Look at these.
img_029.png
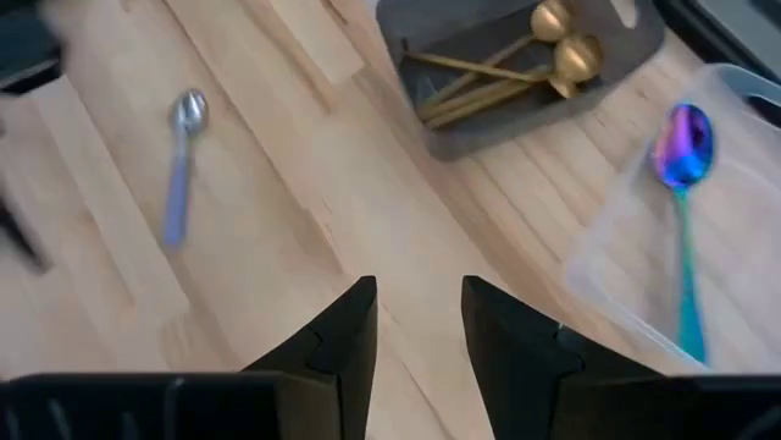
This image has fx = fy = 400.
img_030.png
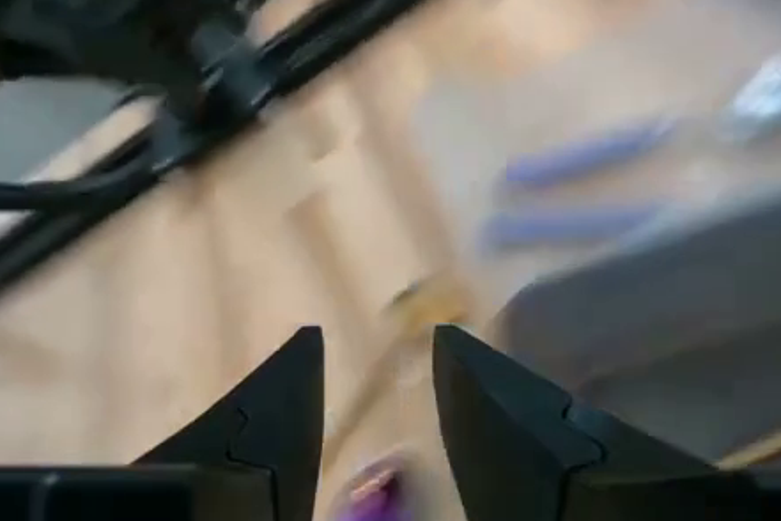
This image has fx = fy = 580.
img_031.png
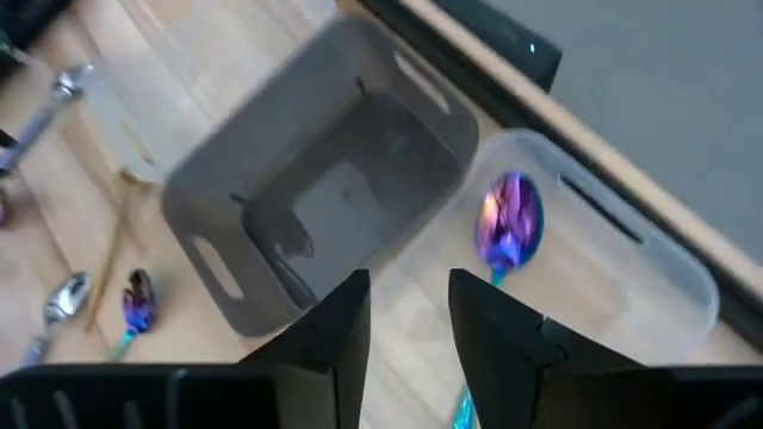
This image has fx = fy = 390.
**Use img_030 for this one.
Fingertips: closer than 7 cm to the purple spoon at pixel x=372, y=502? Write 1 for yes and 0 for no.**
0

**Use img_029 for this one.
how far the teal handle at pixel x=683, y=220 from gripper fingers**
33.6 cm

